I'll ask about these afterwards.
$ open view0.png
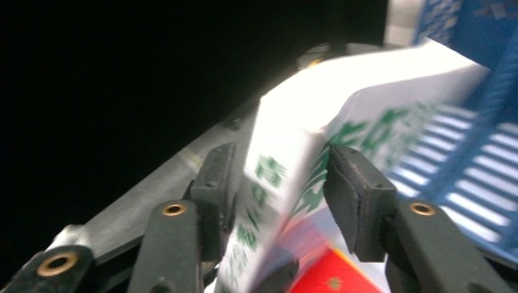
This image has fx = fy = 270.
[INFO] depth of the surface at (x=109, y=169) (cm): 107.5
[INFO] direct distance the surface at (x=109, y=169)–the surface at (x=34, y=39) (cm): 51.8
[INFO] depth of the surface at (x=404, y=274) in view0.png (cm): 6.4
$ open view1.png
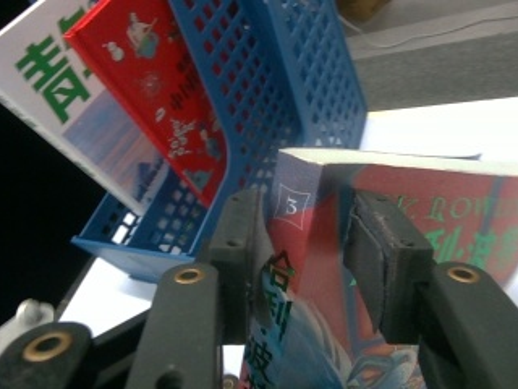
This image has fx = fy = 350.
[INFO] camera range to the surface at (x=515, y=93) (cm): 111.1
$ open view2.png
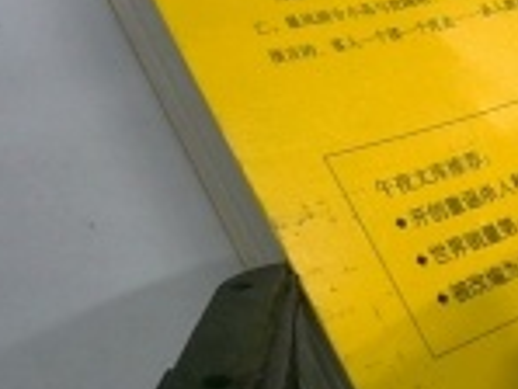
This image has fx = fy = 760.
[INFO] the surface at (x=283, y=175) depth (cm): 9.6
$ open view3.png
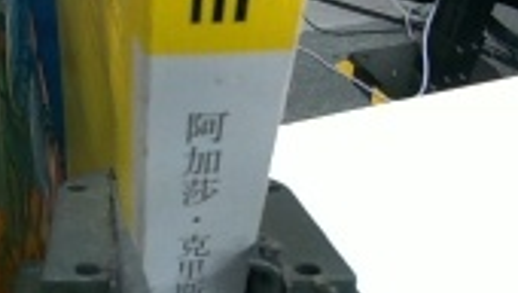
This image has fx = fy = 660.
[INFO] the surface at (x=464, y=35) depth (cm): 154.2
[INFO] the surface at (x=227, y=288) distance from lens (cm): 8.3
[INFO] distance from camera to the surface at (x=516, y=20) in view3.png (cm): 163.1
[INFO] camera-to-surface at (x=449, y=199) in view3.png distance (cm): 36.9
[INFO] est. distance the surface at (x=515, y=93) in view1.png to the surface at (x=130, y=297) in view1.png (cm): 129.2
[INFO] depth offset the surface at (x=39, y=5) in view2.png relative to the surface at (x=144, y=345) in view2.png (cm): 2.8
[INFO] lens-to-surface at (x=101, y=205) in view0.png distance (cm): 114.3
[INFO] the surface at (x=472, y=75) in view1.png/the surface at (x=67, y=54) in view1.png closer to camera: surface at (x=67, y=54) in view1.png
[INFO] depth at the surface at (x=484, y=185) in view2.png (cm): 10.2
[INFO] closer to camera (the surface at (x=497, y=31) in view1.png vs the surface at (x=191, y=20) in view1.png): surface at (x=191, y=20) in view1.png
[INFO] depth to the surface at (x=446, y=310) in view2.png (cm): 9.2
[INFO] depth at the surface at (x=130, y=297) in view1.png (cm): 42.3
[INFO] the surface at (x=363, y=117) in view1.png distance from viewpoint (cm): 41.0
